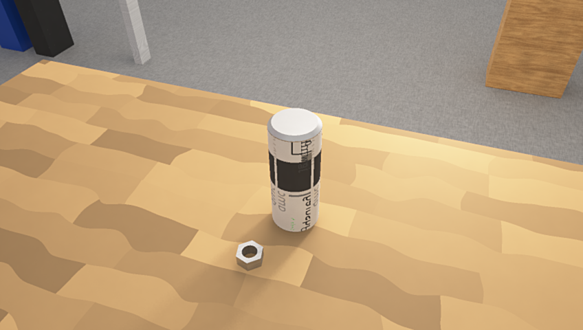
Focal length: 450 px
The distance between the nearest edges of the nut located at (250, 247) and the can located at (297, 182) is 0.037 metres.
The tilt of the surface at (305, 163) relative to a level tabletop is 90 deg.
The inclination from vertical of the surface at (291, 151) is 0 deg.
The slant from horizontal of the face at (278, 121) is 0 deg.
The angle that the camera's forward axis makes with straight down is 49 deg.
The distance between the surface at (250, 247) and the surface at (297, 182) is 0.088 metres.
